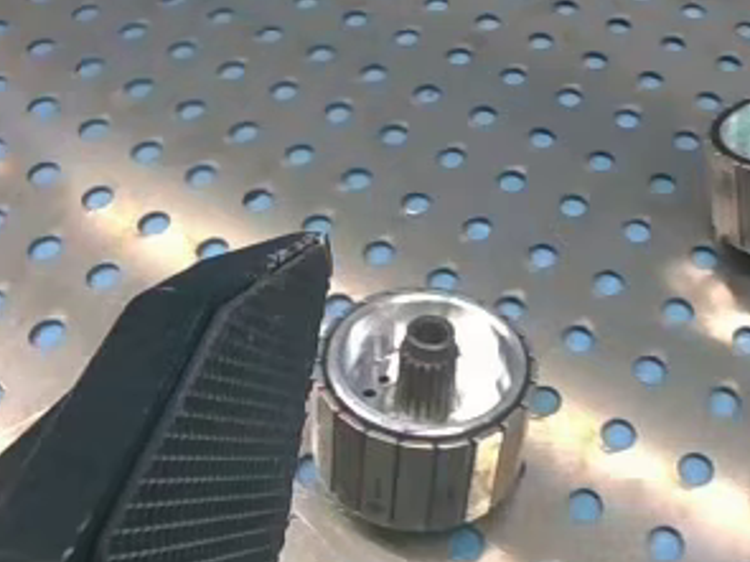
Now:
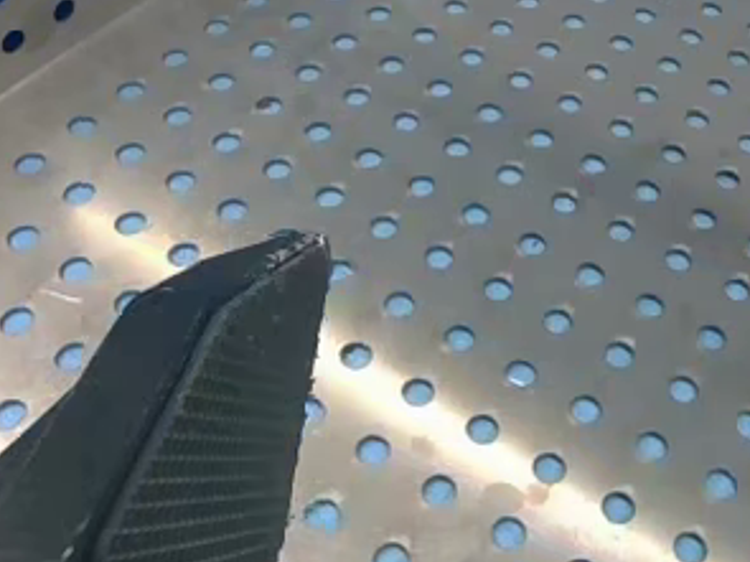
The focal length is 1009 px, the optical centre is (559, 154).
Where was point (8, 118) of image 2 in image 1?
out of view
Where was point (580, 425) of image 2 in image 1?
[476, 245]
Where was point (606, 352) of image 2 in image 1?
[501, 182]
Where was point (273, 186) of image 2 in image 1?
[180, 66]
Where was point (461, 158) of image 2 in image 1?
[361, 29]
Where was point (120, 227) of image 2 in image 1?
[34, 112]
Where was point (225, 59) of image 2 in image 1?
out of view
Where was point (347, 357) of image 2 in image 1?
[252, 204]
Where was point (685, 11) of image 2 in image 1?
out of view
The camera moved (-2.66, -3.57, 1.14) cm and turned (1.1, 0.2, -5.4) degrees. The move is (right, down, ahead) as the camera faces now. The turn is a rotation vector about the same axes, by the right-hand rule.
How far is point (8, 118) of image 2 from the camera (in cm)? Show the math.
Match in image 1: out of view, so can't triangulate
Estimated depth ≈ 25.7 cm
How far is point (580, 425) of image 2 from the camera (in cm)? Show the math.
Match in image 1: (476, 245)
Lens distortion: small
Corrected for the turn = (476, 245) rotated by (-1.1, -0.2, 5.4) degrees = (463, 256)
Parallax in y = 256 − 425 = -169 px
Pixels from centre = 256 − 154 = 102 px
Depth = (focal length × move down − pixels from centre × move ahead) ÷ parallax = (1009 × (-3.57) − 102 × 1.14) ÷ (-169) = (-3602.13 − 116.28) ÷ (-169) = -3718.41 ÷ (-169) = 22.0 cm
